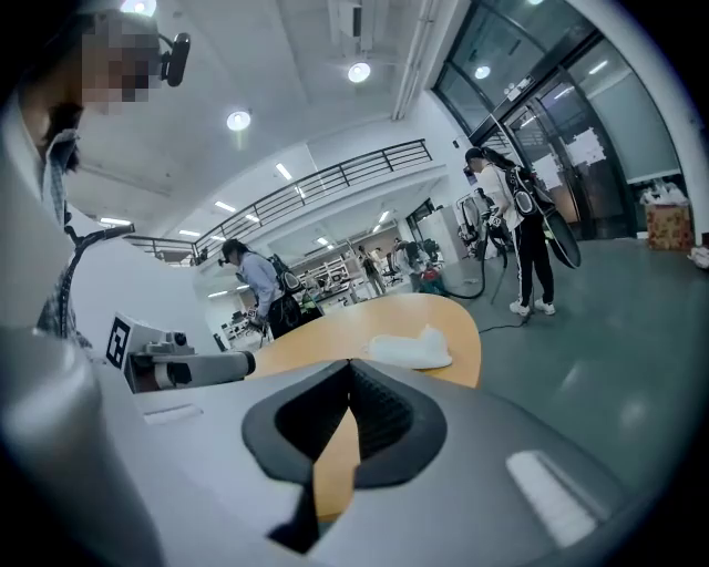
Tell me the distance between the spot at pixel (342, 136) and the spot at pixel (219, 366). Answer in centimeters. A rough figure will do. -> Looks like 530 centimeters.
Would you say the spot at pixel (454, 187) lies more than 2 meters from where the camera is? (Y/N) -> Y
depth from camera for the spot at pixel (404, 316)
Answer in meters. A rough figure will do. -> Maybe 0.57 meters.
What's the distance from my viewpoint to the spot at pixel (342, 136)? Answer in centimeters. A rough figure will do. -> About 367 centimeters from the camera.
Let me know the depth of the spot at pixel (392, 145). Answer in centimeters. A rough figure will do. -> That's 366 centimeters.
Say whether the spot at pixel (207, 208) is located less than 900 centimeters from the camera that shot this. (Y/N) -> Y
